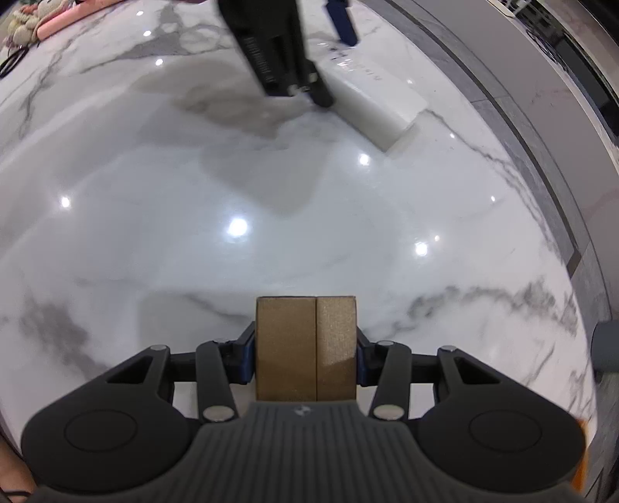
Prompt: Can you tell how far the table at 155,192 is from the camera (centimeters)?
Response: Looks like 18.7 centimeters.

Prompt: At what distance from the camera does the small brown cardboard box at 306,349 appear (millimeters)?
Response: Approximately 101 millimeters.

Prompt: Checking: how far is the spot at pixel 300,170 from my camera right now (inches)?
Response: It's roughly 8.2 inches from the lens.

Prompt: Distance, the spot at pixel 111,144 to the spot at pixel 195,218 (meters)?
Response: Looks like 0.112 meters.

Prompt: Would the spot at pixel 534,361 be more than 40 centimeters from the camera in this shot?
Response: No

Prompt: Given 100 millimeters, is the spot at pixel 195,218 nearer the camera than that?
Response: No

